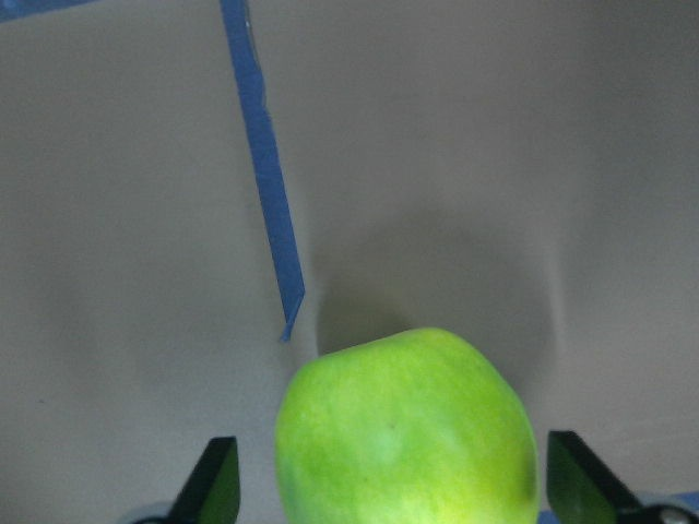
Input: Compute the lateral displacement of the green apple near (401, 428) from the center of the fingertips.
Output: 0.2 centimetres right
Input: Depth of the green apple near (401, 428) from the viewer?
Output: 14.4 centimetres
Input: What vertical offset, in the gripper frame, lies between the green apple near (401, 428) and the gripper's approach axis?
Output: 1.3 centimetres up
